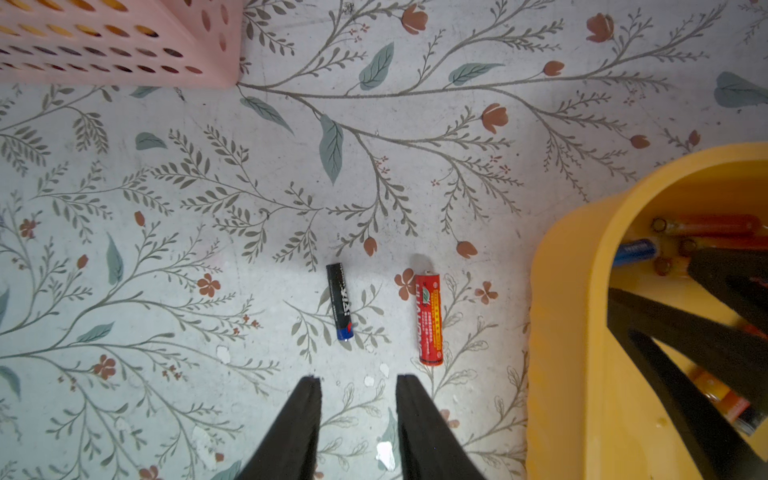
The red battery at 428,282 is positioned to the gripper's right.
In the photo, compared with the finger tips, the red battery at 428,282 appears higher.
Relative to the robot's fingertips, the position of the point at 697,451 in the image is lower.
